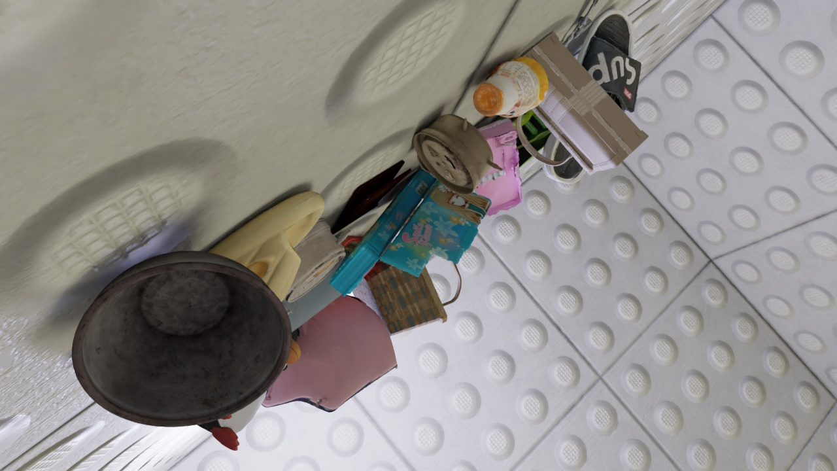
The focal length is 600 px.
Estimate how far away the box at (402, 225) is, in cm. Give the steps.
Opposite edges: (438, 180), (343, 295)
Real size parallel to the image plane ~ 20.0 cm
Size in the image = sqrt((438 - 343)**2 + (295 - 180)**2) = 149 px
Depth = focal length * real size / size in the image = 600 * 20.0 / 149 = 80.5 cm
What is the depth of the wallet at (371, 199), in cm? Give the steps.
Opposite edges: (331, 227), (412, 169)
Real size parallel to the image plane ~ 12.8 cm
Size in the image = sqrt((412 - 331)**2 + (227 - 169)**2) = 100 px
Depth = focal length * real size / size in the image = 600 * 12.8 / 100 = 76.8 cm
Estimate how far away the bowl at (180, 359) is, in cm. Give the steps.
Opposite edges: (73, 339), (291, 339)
Real size parallel to the image plane ~ 16.4 cm
Size in the image = 291 - 73 = 218 px
Depth = focal length * real size / size in the image = 600 * 16.4 / 218 = 45.1 cm
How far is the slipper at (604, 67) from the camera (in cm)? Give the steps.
Opposite edges: (617, 9), (572, 184)
Real size parallel to the image plane ~ 27.1 cm
Size in the image = sqrt((617 - 572)**2 + (184 - 9)**2) = 181 px
Depth = focal length * real size / size in the image = 600 * 27.1 / 181 = 89.8 cm
